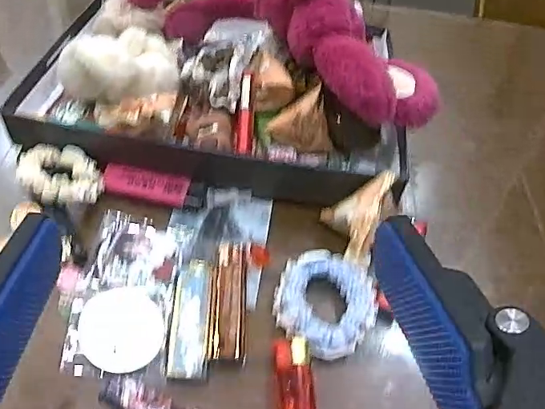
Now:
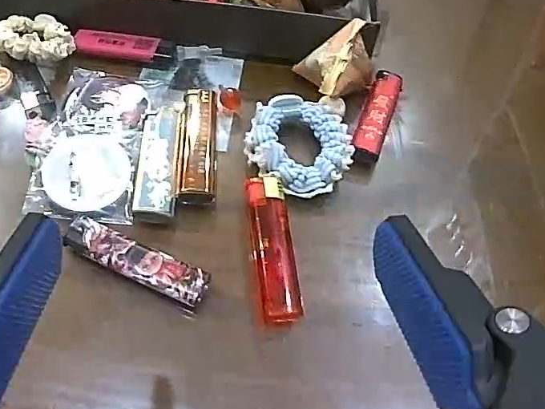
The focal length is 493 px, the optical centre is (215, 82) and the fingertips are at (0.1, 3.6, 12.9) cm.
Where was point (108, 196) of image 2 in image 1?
[143, 357]
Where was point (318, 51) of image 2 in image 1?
[347, 205]
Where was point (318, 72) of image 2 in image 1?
[347, 228]
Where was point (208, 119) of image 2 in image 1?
[239, 280]
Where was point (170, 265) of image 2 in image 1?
out of view
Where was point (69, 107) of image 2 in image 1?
[101, 257]
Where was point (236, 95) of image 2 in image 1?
[265, 249]
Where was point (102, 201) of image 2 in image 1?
[137, 362]
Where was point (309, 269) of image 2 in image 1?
out of view
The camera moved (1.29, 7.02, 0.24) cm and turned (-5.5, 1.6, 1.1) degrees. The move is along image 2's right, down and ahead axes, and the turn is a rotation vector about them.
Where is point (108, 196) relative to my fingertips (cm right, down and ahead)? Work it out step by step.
Same point in image 1: (143, 357)
Lens distortion: too large to triangulate
Depth by eye ≈ 26.0 cm
Right of the camera ≈ -5.8 cm
Down from the camera ≈ 6.2 cm
From the fingertips = (right, down, depth) − fingertips = (-5.8, 6.2, 26.0) − (0.1, 3.6, 12.9) = (-5.9, 2.6, 13.1) cm
Would closing now pinch that exact spot? no
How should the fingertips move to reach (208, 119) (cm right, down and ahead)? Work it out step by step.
Same point in image 1: (239, 280)
Lens distortion: too large to triangulate
Depth by eye ≈ 29.7 cm
Right of the camera = (x − centre x) × depth / focal length = (208 − 215) × 29.7 / 493 = -0.4 cm
Down from the camera = (y − centre y) × depth / focal length = (119 − 82) × 29.7 / 493 = 2.2 cm
From the fingertips = (right, down, depth) − fingertips = (-0.4, 2.2, 29.7) − (0.1, 3.6, 12.9) = (-0.5, -1.4, 16.8) cm
Would closing now pinch that exact spot? no
